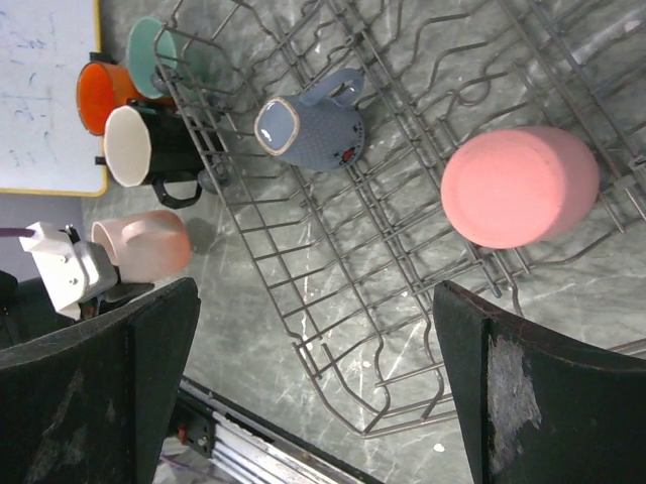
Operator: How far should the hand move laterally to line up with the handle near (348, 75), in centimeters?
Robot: right: 1.7
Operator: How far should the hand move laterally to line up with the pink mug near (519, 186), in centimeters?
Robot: right: 9.6
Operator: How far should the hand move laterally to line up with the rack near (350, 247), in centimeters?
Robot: right: 2.3
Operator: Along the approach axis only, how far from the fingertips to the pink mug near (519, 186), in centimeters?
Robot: 6.3
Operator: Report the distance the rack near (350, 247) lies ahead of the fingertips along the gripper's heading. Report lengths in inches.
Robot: 6.9
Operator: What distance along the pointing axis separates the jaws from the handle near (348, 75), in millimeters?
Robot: 230
